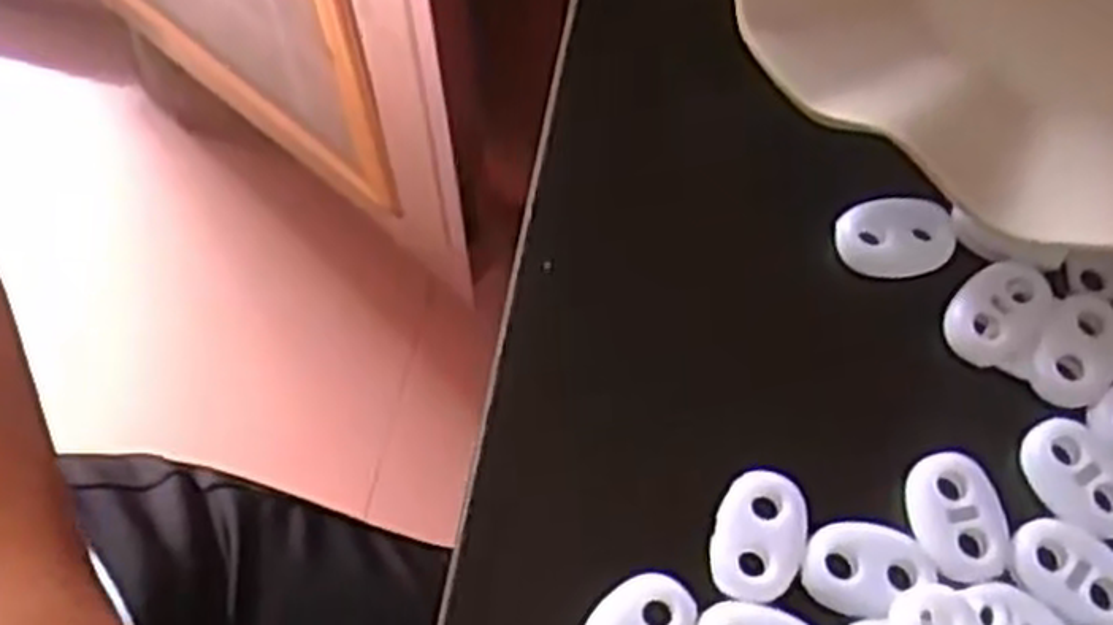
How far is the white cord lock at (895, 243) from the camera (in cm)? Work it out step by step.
Edge pixels: (833, 239), (956, 239)
Physical size ≈ 2.4 cm
Size in the image = 956 - 833 = 123 px
Focal length ≈ 1170 px
Distance = focal length · physical size / size in the image = 1170 · 2.4 / 123 = 22.8 cm
